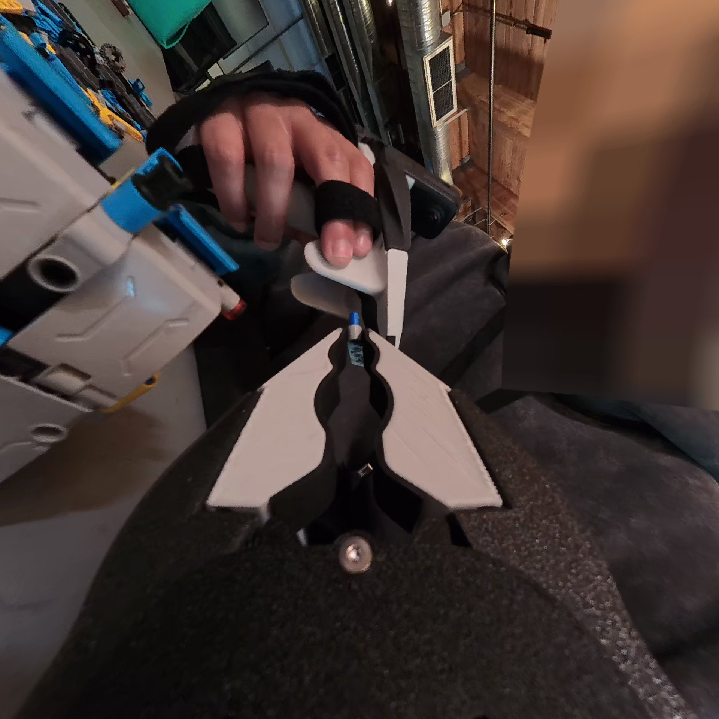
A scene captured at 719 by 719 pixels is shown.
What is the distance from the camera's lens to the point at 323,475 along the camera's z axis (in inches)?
2.76

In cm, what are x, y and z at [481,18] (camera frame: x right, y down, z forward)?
(130.2, -364.2, 322.2)

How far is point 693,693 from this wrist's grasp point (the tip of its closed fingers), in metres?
0.28

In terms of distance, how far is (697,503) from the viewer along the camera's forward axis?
22.3 cm

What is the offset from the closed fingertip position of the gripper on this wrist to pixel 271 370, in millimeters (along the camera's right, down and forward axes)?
(-98, 27, 184)

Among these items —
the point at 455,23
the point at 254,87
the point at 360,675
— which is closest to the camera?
the point at 360,675

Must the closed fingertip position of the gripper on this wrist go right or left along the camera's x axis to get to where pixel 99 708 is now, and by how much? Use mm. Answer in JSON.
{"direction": "left", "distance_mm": 32}

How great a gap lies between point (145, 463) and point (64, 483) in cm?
3.7

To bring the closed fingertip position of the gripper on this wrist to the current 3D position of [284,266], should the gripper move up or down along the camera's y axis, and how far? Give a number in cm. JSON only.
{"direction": "up", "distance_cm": 10.8}

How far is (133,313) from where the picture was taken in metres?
0.07

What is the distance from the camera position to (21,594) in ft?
0.33

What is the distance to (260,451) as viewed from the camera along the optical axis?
0.07m

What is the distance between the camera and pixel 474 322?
31.5 centimetres

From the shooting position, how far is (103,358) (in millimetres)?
71

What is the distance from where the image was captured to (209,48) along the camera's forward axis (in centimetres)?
250.2

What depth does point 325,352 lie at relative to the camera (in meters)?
0.11

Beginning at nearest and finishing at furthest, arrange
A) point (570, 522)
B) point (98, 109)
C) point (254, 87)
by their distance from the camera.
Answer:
point (570, 522), point (254, 87), point (98, 109)

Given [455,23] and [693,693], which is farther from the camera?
[455,23]

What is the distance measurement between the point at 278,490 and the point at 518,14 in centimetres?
457.5

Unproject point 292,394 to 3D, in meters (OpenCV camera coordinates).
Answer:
(-0.021, 0.011, 0.093)

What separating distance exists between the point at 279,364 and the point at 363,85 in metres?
6.48

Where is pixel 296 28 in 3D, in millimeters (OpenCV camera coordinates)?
(-993, -5204, 4745)

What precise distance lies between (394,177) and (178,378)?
200mm

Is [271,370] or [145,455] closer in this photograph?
[145,455]

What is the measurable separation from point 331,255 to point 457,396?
10.2 cm

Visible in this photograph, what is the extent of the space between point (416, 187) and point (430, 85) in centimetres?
420.8

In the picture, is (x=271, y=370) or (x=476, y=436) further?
(x=271, y=370)
